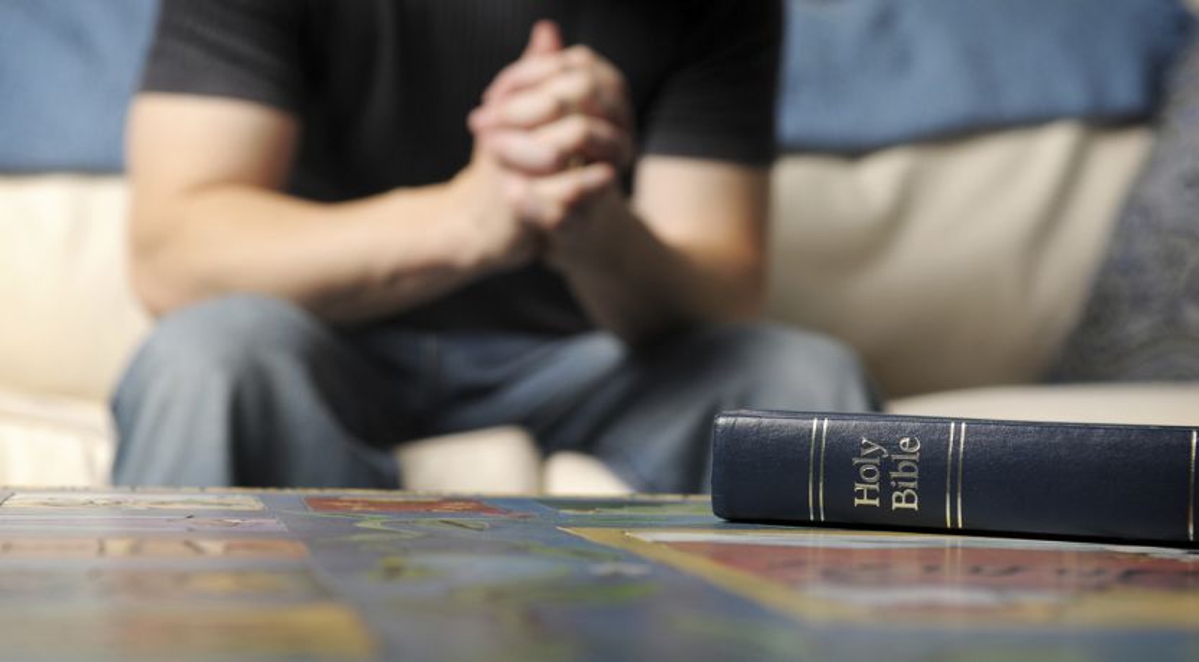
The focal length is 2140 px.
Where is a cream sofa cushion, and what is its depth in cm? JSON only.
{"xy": [952, 248], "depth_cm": 214.3}
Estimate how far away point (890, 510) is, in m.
1.085
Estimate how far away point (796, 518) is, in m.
1.100
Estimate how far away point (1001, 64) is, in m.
2.155
